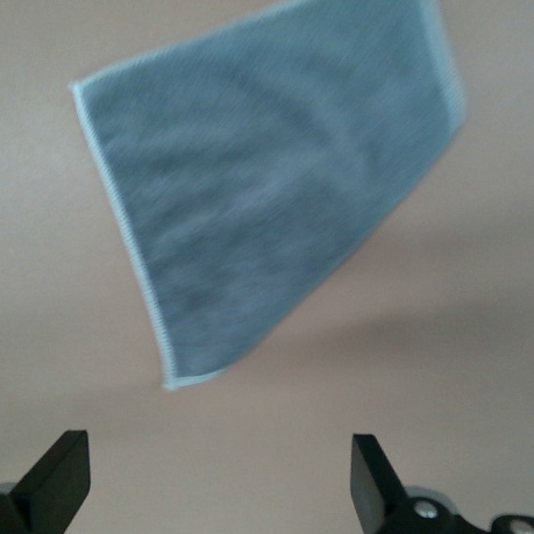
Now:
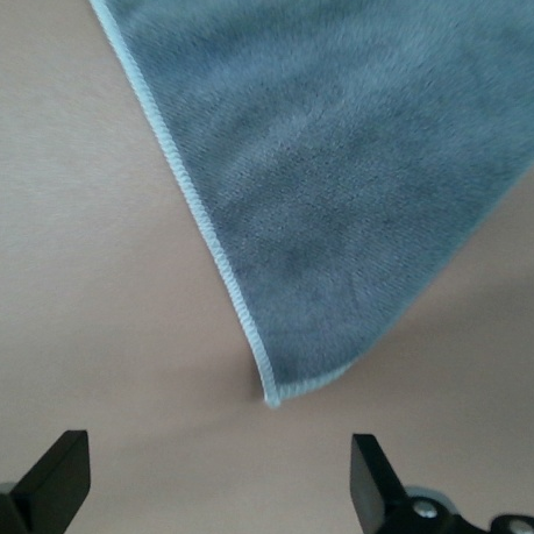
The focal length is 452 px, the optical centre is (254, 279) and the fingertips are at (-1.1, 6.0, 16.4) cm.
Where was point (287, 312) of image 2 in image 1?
[187, 332]
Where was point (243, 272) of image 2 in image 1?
[163, 303]
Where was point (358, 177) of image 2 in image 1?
[236, 256]
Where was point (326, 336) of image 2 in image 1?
[210, 350]
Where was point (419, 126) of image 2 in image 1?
[273, 232]
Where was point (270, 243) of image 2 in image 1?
[180, 288]
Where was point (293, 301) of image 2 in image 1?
[192, 326]
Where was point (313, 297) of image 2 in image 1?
[204, 324]
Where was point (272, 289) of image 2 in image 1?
[179, 316]
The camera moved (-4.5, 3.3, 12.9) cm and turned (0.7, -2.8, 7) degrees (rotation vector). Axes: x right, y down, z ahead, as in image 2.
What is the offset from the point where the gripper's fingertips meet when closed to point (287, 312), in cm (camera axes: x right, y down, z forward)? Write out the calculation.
Match in image 1: (187, 332)
Lens distortion: small
With the camera's turn undone = (187, 332) rotated by (-0.7, 2.8, -7) degrees = (217, 344)
Disparity in x = 217 - 287 = -70 px
Pixels from centre = 217 - 254 = -37 px
Depth = (focal length · move right - pixels from centre · move ahead) / disparity = (452 · (-4.5) - (-37) · 12.9) / (-70) = (-2034 - (-477.3)) / (-70) = -1556.7 / (-70) = 22.2 cm
Right of the camera = (x - centre x) · depth / focal length = (287 - 254) · 22.2 / 452 = 1.6 cm
Down from the camera = (y - centre y) · depth / focal length = (312 - 279) · 22.2 / 452 = 1.6 cm
Offset = (right, down, depth) - fingertips = (1.6, 1.6, 22.2) - (-1.1, 6.0, 16.4) = (2.7, -4.4, 5.8) cm
Would closing now pinch that exact spot? no
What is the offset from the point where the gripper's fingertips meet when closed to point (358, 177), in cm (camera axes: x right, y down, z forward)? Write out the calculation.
Match in image 1: (236, 256)
Lens distortion: small
With the camera's turn undone = (236, 256) rotated by (-0.7, 2.8, -7) degrees = (256, 263)
Disparity in x = 256 - 358 = -102 px
Pixels from centre = 256 - 254 = 2 px
Depth = (focal length · move right - pixels from centre · move ahead) / disparity = (452 · (-4.5) - 2 · 12.9) / (-102) = (-2034 - 25.8) / (-102) = -2059.8 / (-102) = 20.2 cm
Right of the camera = (x - centre x) · depth / focal length = (358 - 254) · 20.2 / 452 = 4.6 cm
Down from the camera = (y - centre y) · depth / focal length = (177 - 279) · 20.2 / 452 = -4.6 cm
Offset = (right, down, depth) - fingertips = (4.6, -4.6, 20.2) - (-1.1, 6.0, 16.4) = (5.7, -10.6, 3.8) cm
Would closing now pinch that exact spot? no
